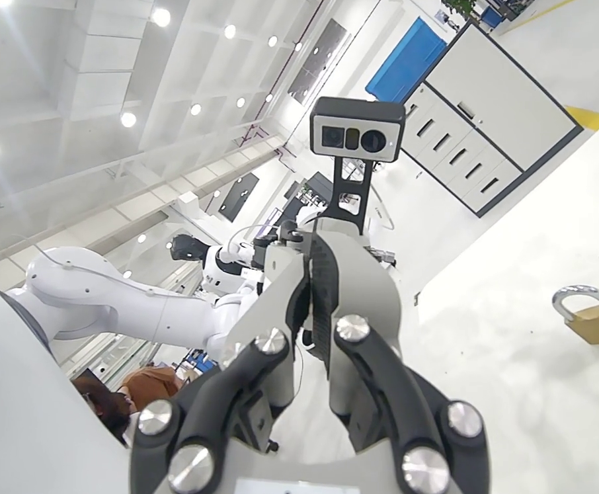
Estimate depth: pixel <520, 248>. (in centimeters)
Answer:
Estimated at 40.1 centimeters.
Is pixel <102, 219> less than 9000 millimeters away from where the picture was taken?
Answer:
yes
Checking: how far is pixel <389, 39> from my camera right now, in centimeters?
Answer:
Close to 539.5 centimeters.
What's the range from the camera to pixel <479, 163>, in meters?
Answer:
About 1.857 meters.
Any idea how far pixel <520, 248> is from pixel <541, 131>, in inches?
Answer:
Approximately 70.8 inches.
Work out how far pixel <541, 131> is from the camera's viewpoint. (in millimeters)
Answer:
The depth is 1703 millimeters.
